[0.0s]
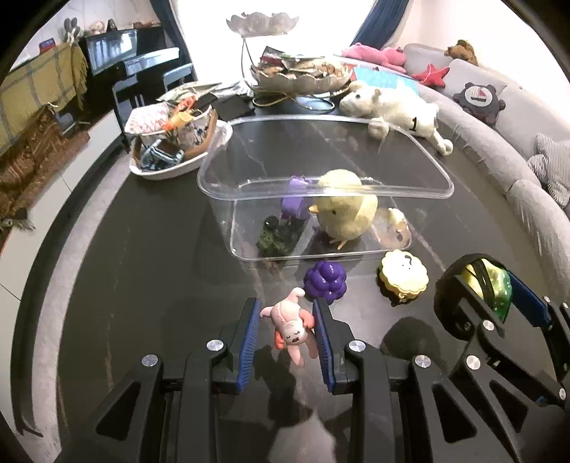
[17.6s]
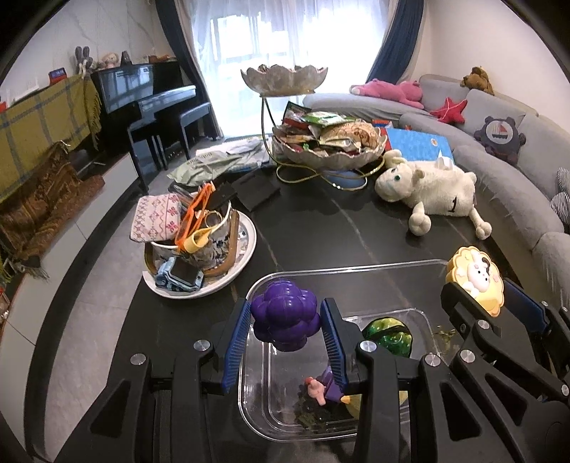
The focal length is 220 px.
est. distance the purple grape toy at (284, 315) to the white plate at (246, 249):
10.2 in
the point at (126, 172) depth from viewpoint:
44.9 in
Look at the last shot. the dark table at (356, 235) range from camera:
14.9 in
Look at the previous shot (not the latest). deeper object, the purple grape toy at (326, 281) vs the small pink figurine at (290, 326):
the purple grape toy
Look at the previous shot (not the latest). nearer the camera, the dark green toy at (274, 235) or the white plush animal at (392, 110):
the dark green toy
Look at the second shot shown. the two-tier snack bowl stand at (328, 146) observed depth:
16.1 in
